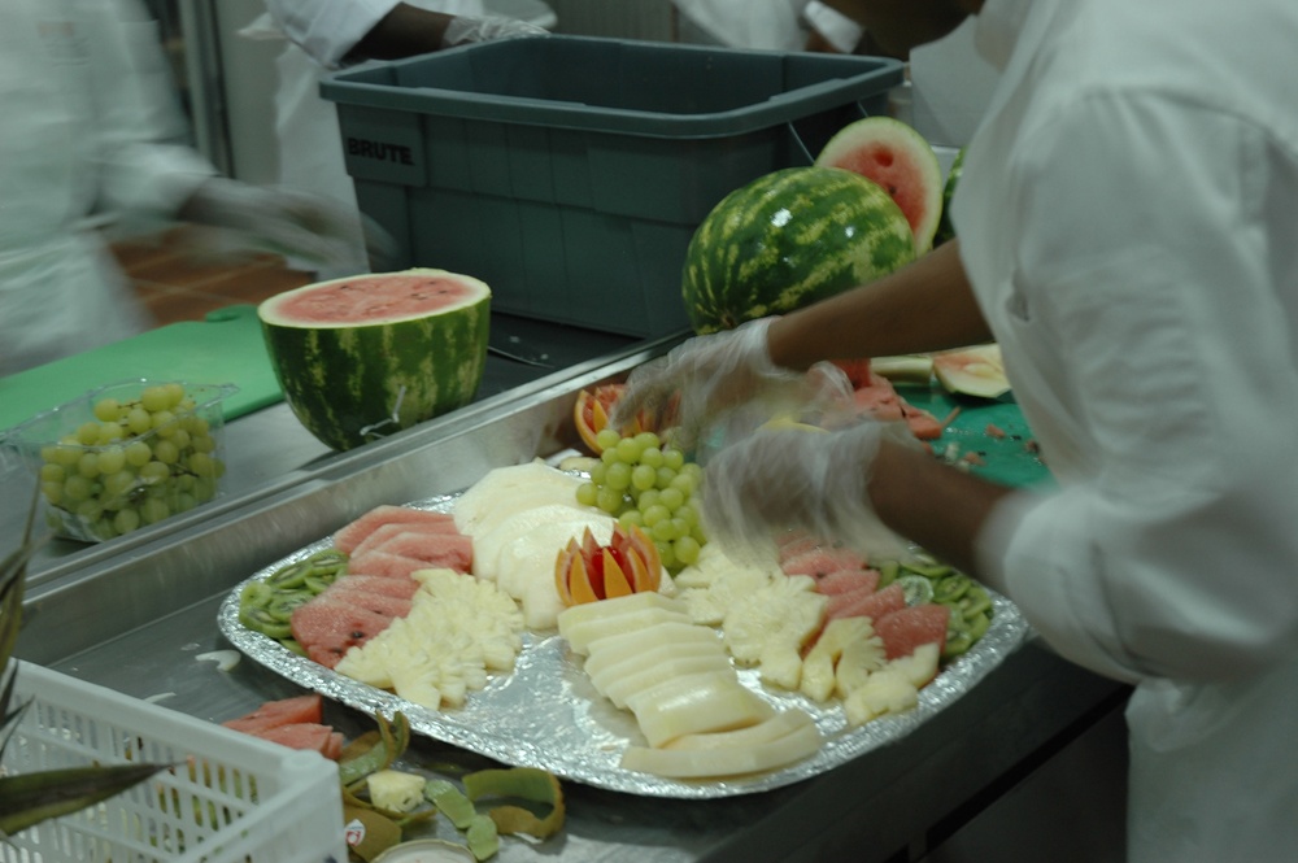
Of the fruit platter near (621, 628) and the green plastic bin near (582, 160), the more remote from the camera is the green plastic bin.
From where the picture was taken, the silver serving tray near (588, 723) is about 1.62 m away.
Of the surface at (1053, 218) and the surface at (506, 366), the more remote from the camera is the surface at (506, 366).
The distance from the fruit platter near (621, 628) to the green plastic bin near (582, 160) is 0.68 m.
